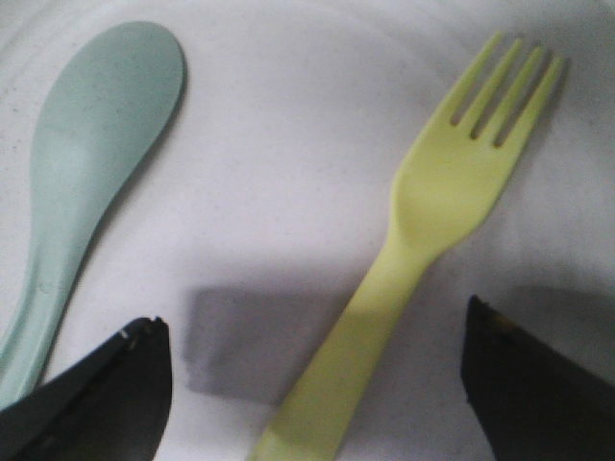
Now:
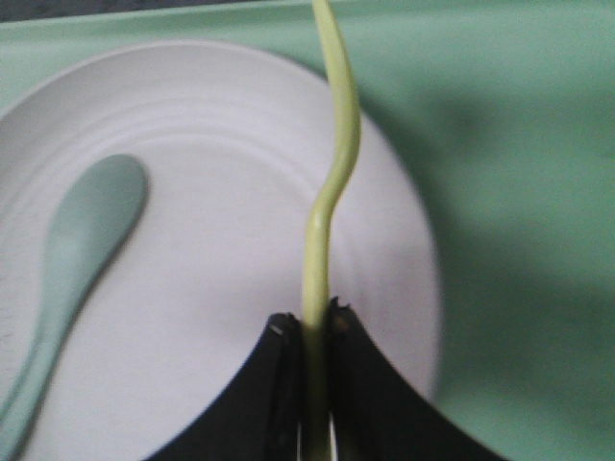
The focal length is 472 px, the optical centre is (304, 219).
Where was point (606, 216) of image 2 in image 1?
out of view
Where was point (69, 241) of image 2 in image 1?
[72, 146]
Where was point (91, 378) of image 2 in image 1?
hidden
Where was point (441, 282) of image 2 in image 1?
out of view
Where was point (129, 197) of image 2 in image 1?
[159, 82]
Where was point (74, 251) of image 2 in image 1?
[80, 160]
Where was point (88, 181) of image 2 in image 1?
[97, 54]
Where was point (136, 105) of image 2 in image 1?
out of view
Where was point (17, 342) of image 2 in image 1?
[3, 289]
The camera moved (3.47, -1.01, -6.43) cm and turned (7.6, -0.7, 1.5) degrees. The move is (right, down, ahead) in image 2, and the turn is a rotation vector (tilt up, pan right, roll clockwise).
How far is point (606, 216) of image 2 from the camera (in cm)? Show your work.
In image 1: out of view, so can't triangulate
Depth by eye ≈ 18.2 cm
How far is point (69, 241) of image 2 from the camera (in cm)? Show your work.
In image 1: (72, 146)
Lens distortion: small
Corrected for the turn = (72, 146) rotated by (-7.6, 0.7, -1.5) degrees = (81, 215)
Shift in y = 215 − 241 = -26 px
Pixels from centre = 215 − 219 = -4 px
Depth = (focal length × move down − pixels from centre × move ahead) ÷ shift = (472 × (-1.01) − (-4) × (-6.43)) ÷ (-26) = (-476.72 − 25.72) ÷ (-26) = -502.44 ÷ (-26) = 19.3 cm
